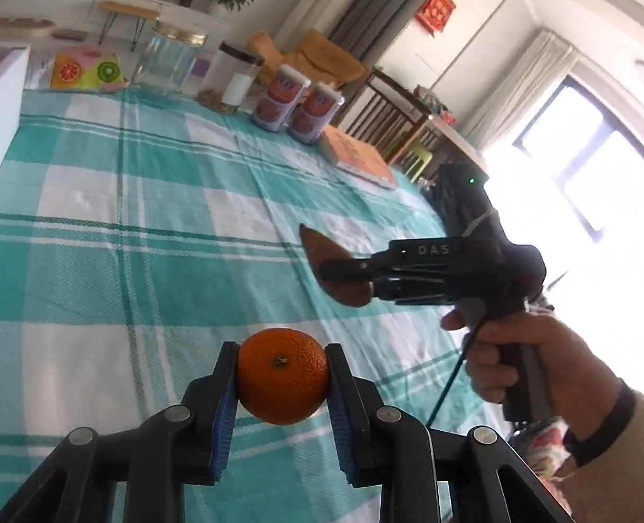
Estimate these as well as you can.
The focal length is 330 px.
How far would I have to move to get from the surface at (x=336, y=204) to the surface at (x=327, y=63) in a straight line?
(A) 481 cm
(B) 321 cm
(C) 214 cm
(D) 143 cm

(C)

Estimate how far from the lens the surface at (x=336, y=204) is.
(A) 52 cm
(B) 93 cm

(A)

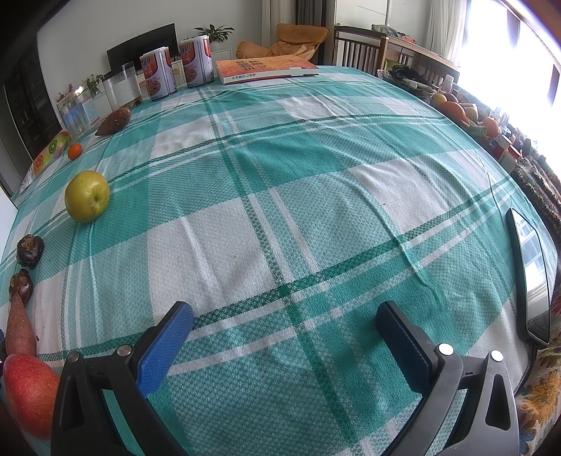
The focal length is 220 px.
How far would I have to move to get from the surface at (x=316, y=382) to the surface at (x=436, y=160) in a straight line?
(A) 13 cm
(B) 26 cm

(B)

Estimate how far from the lens the surface at (x=267, y=104) is.
(A) 76 cm
(B) 37 cm
(C) 53 cm
(D) 25 cm

(D)

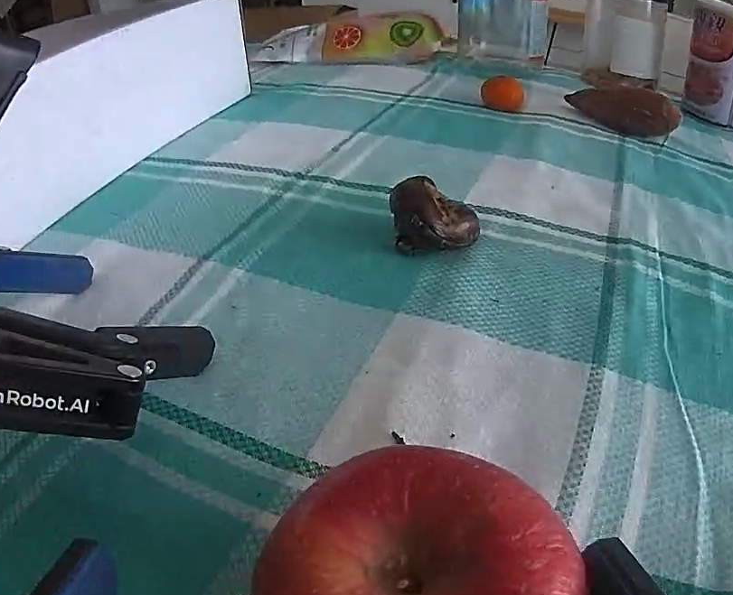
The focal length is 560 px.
How far would I have to move to get from the surface at (x=548, y=512) to the surface at (x=108, y=542) in a straight line?
(A) 13 cm
(B) 50 cm
(C) 6 cm
(D) 25 cm

(A)

Estimate how far from the lens the surface at (x=362, y=285) is.
(A) 15 cm
(B) 24 cm
(C) 9 cm

(B)

